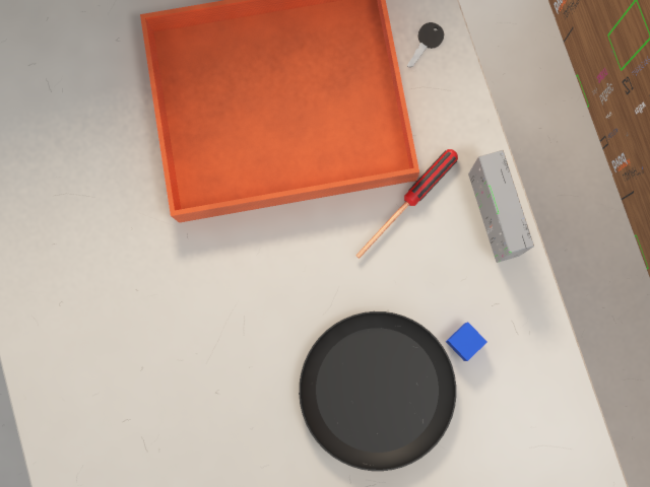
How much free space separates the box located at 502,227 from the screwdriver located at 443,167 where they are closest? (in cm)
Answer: 1.5 cm.
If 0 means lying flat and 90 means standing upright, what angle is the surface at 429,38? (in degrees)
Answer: 0°.
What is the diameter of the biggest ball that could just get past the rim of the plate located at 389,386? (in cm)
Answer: 14.2 cm.
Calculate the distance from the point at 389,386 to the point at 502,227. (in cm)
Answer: 18.2 cm.
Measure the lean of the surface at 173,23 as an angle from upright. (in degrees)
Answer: 1°.
